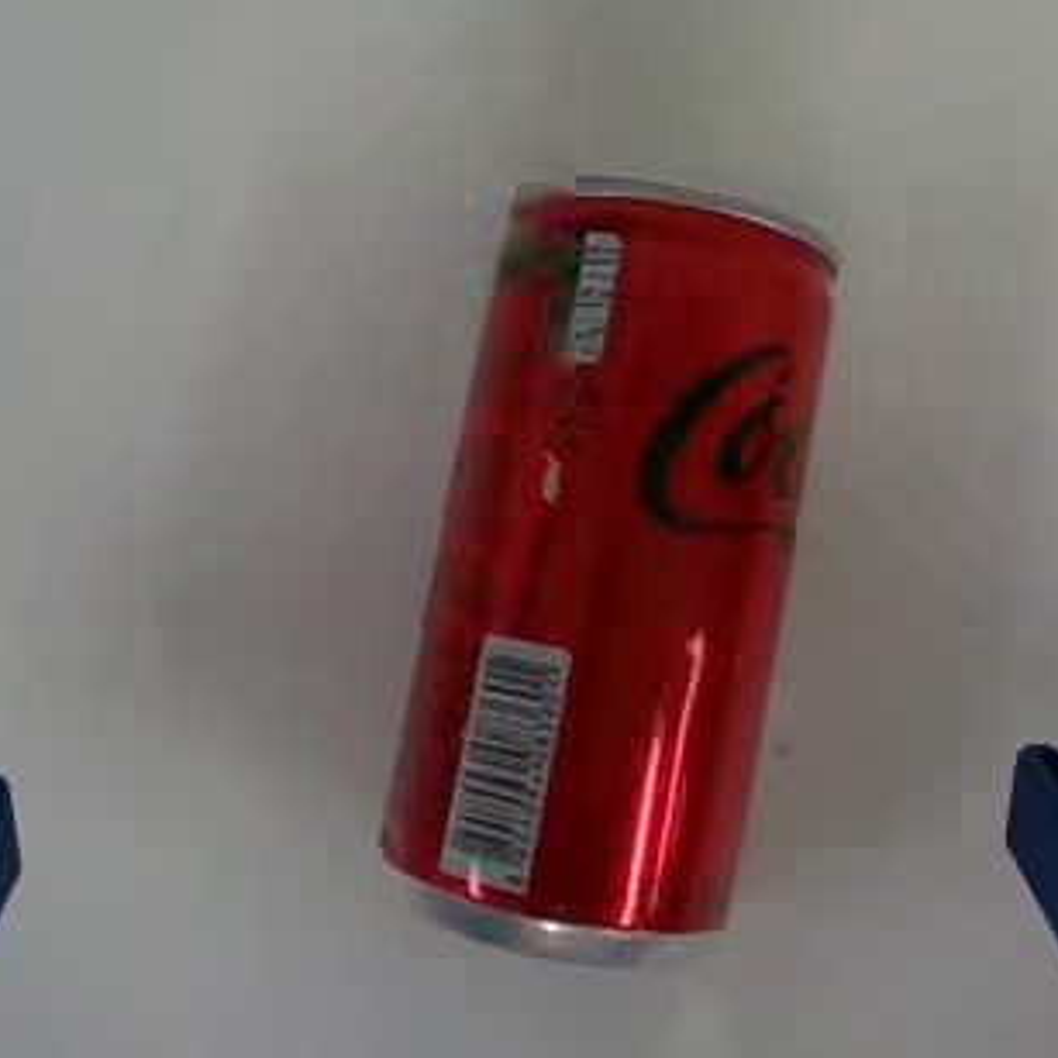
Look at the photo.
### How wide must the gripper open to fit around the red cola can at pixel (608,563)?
51 millimetres

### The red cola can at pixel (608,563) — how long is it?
105 millimetres

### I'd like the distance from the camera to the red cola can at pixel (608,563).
180 millimetres

